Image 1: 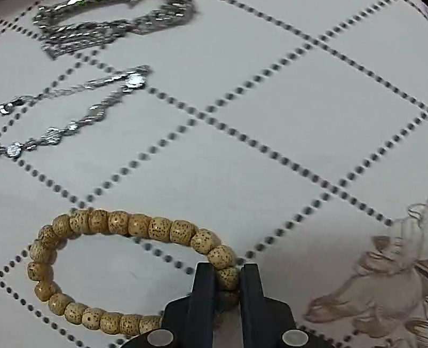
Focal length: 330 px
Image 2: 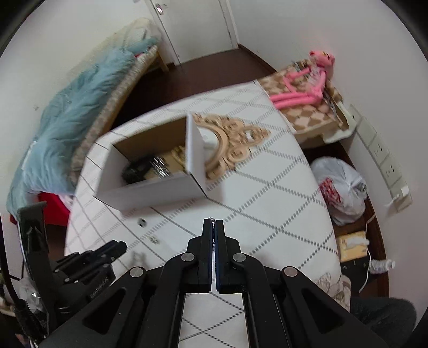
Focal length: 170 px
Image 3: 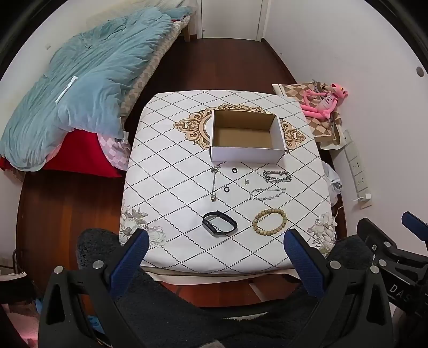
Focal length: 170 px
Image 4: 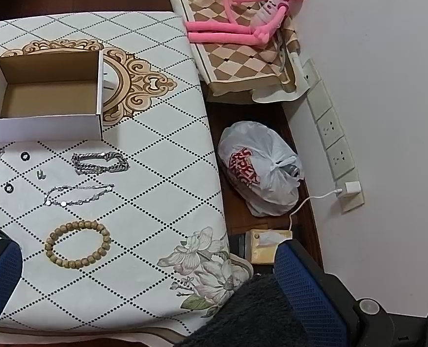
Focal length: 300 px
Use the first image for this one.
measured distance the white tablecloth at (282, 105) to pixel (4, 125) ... 0.133 meters
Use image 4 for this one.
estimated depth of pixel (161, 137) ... 0.454 meters
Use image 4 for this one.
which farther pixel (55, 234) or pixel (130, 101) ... pixel (130, 101)
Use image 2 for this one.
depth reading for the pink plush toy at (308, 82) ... 0.554 meters
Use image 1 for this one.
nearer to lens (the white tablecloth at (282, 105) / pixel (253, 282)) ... pixel (253, 282)
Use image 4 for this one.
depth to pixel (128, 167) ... 0.422 meters
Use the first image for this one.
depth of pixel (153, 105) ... 0.137 meters
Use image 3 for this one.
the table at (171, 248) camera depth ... 0.342 meters
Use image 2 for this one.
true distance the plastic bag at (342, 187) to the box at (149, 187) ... 0.562 meters
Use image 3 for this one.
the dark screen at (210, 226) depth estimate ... 0.354 meters
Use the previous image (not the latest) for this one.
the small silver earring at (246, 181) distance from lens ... 0.400 meters
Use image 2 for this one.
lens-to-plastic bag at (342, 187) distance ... 0.428 meters
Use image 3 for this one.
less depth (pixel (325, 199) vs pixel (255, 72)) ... pixel (325, 199)
